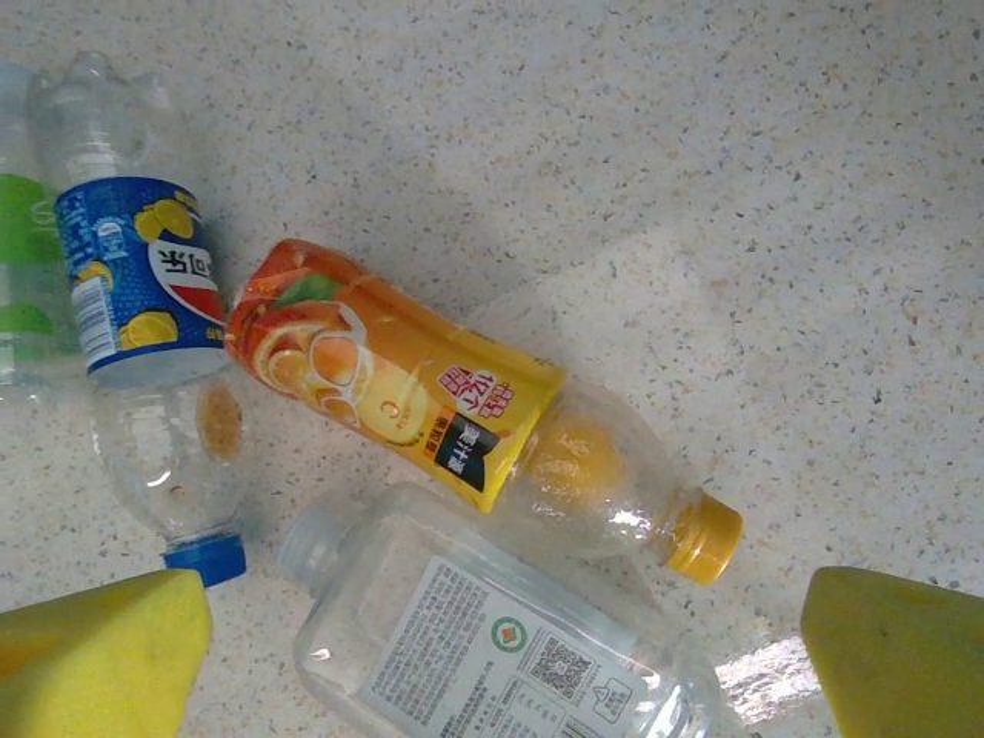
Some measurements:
Operator: What is the distance that the fingertips are from the orange-label bottle near 323,329, in centimeters?
Robot: 15.1 cm
